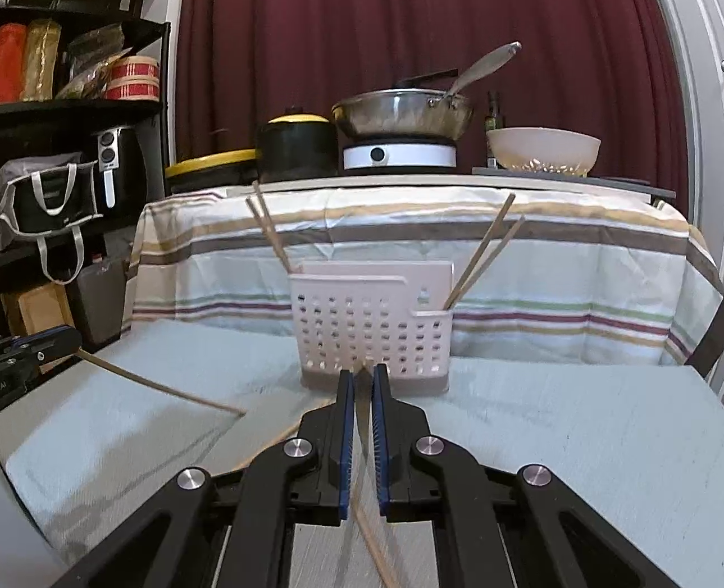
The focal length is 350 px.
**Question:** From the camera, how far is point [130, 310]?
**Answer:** 31.1in, roughly.

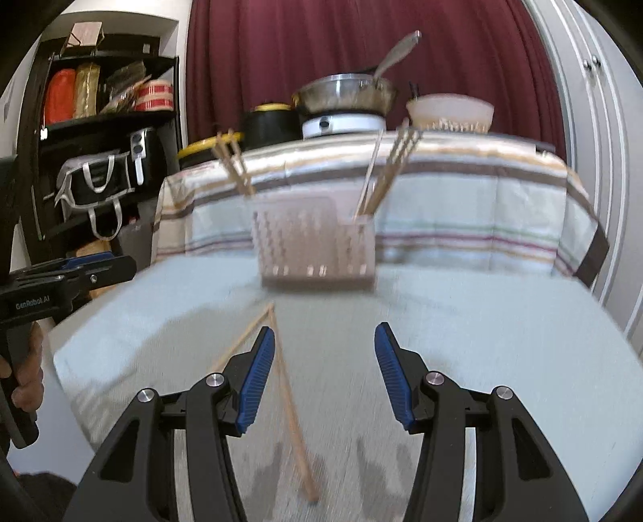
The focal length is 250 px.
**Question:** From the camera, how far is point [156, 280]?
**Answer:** 18.7in, roughly.

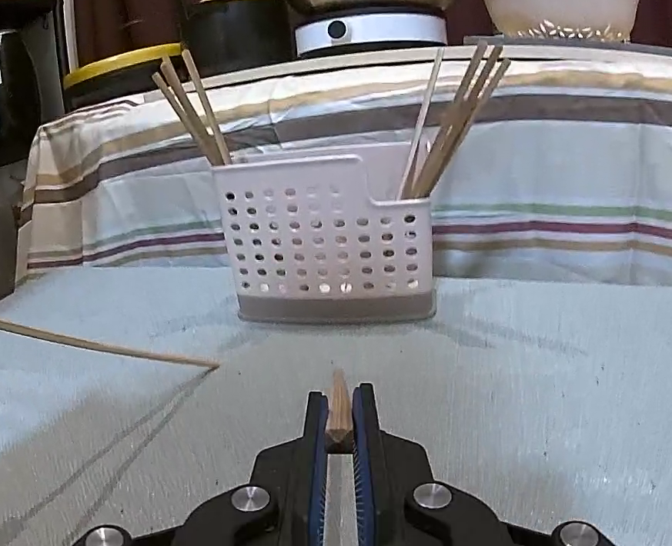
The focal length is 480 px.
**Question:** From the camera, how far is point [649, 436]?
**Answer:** 8.8in, roughly.

